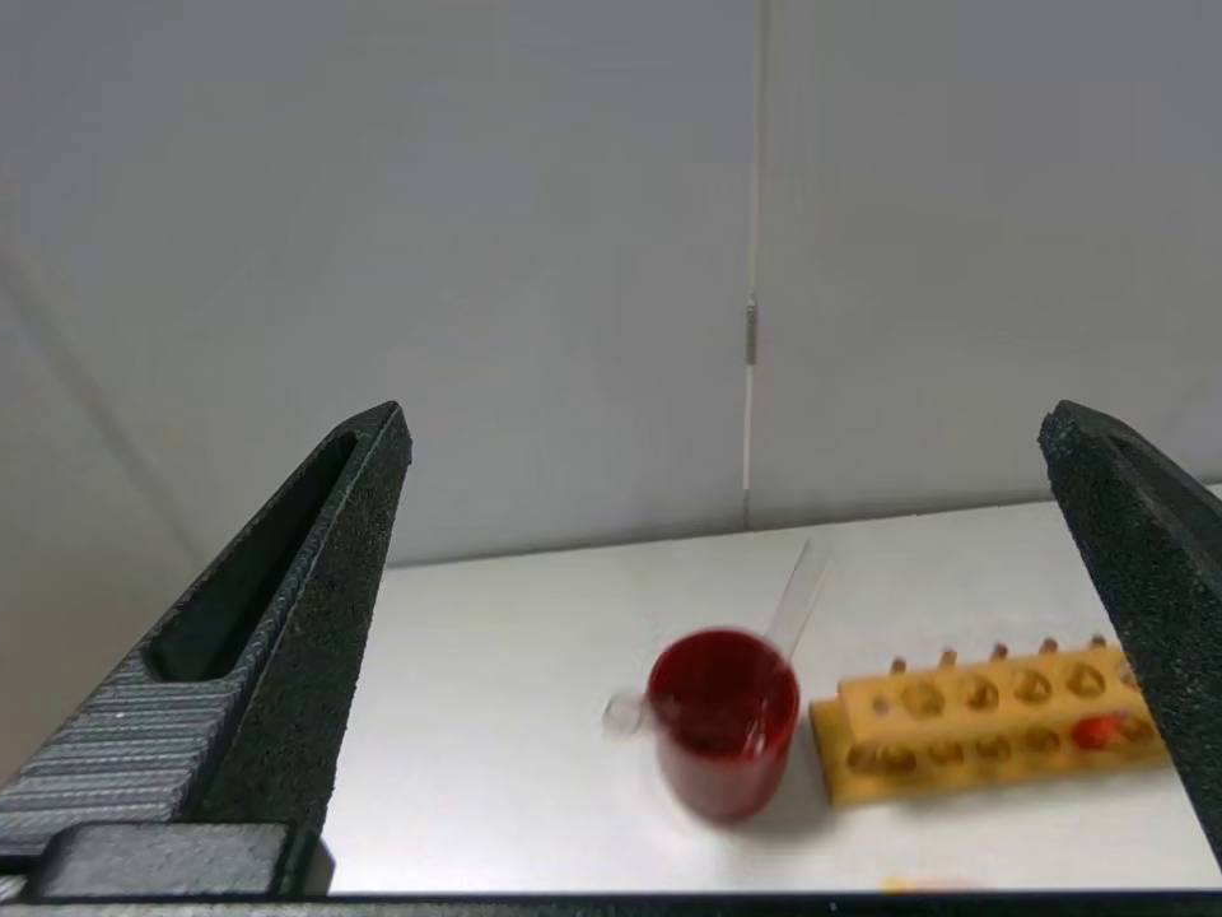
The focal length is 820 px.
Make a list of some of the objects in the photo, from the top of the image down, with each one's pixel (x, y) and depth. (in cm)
- clear plastic stick: [798, 601]; 59.4 cm
- red cup: [723, 704]; 50.9 cm

